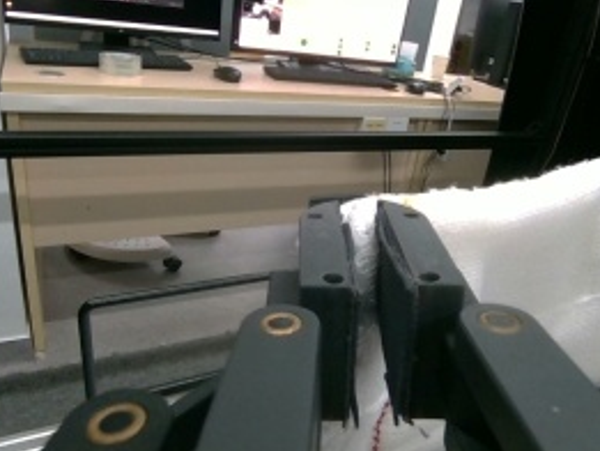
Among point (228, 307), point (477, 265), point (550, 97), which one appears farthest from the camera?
point (228, 307)

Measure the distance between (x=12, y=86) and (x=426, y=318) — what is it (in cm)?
121.6

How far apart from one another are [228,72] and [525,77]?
827 mm

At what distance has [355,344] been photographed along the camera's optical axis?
0.282 feet

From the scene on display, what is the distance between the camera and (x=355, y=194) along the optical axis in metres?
1.649

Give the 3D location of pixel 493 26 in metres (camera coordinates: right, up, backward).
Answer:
(0.878, 0.904, -2.232)

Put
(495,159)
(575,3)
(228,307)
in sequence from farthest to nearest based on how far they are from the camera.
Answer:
(228,307), (495,159), (575,3)

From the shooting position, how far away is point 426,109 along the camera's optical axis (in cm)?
156.8

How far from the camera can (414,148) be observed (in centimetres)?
122.6

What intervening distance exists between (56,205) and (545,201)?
4.247ft

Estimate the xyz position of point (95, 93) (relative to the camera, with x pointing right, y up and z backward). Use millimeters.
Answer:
(-463, 300, -1128)

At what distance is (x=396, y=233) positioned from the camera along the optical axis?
0.305ft

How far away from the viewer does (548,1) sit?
127.1cm

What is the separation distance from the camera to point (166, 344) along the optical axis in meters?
1.493

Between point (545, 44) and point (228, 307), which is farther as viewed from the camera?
point (228, 307)

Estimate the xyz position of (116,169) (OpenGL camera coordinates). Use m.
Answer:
(-0.468, 0.144, -1.273)

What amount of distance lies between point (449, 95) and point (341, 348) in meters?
1.708

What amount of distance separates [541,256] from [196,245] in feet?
6.385

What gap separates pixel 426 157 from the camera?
167.7cm

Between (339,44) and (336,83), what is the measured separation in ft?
0.712

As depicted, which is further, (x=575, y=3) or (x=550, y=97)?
(x=550, y=97)

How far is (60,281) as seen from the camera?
5.524 feet
